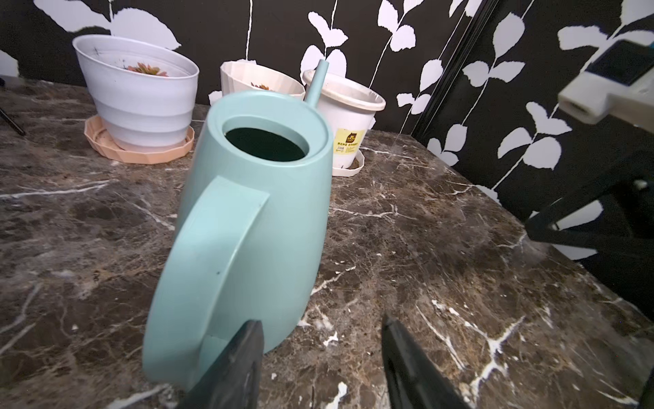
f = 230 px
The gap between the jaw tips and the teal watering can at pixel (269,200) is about 6.3 cm.
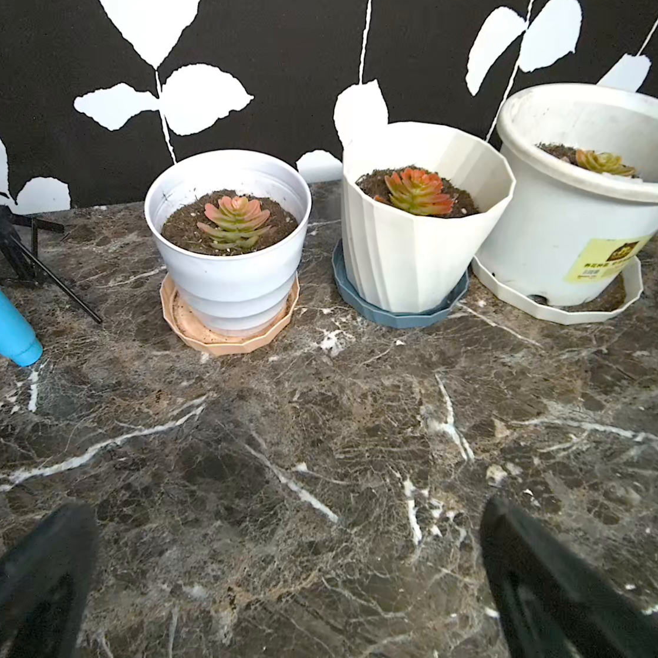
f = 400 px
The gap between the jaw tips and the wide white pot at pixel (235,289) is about 21.2 cm.
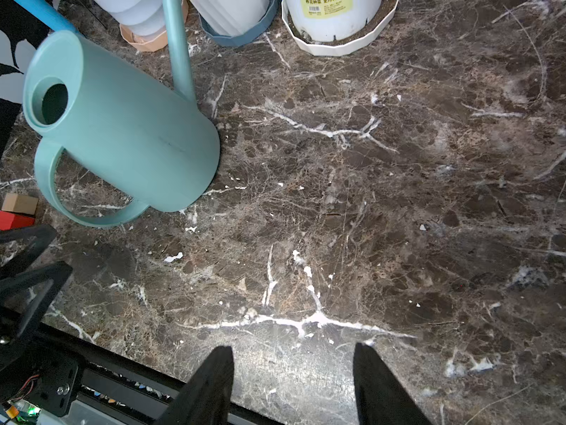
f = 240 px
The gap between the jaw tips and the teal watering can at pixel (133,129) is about 25.5 cm.
